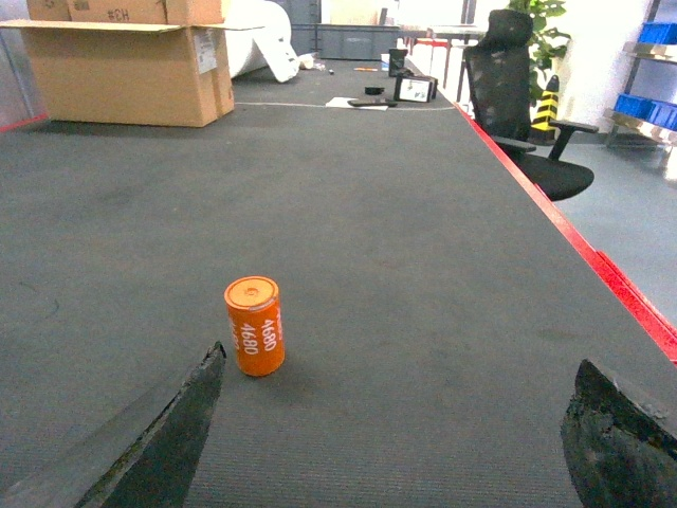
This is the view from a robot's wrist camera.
Can you tell whether the orange battery near (x=256, y=326) is broader than 7 cm? Return a boolean.
Answer: false
Could you tell me how long the orange battery near (x=256, y=326) is in the real world?
Answer: roughly 9.1 cm
